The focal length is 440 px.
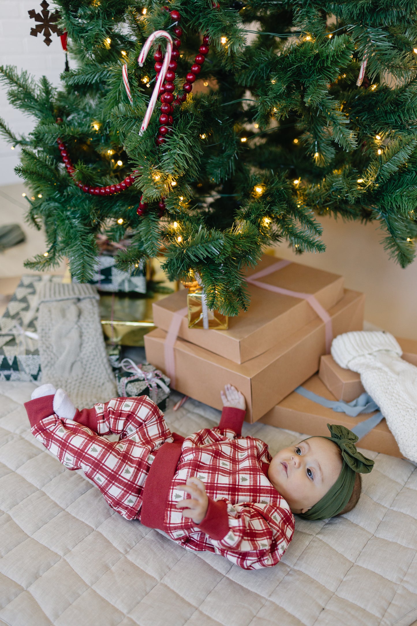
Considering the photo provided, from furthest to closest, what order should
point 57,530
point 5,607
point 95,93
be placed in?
point 95,93 > point 57,530 > point 5,607

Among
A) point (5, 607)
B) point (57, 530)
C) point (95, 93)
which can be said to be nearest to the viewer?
point (5, 607)

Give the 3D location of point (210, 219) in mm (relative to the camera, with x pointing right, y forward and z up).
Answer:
(6, 1191, 252)

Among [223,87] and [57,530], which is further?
[223,87]

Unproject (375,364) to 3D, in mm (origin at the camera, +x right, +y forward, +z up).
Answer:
(441, 1170, -137)

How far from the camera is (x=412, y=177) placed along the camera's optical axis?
947 millimetres

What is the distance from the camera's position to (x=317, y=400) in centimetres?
121

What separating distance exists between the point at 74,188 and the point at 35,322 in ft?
1.61

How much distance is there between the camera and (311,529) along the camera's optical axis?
0.94m

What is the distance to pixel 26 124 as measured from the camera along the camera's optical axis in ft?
6.33

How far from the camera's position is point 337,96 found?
1021mm

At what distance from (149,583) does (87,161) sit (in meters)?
1.02

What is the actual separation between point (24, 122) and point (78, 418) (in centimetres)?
146

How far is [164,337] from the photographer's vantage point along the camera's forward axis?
126 cm

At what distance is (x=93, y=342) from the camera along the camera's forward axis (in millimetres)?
1364

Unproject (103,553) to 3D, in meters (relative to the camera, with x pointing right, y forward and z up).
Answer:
(-0.21, 0.87, -0.47)

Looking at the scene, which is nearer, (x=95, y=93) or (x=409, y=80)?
(x=409, y=80)

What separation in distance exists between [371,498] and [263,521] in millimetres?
305

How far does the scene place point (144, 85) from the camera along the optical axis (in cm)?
94

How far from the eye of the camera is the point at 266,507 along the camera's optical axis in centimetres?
89

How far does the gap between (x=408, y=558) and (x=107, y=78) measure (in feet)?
3.98

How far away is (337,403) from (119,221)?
738 mm

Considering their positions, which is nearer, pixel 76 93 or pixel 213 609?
pixel 213 609
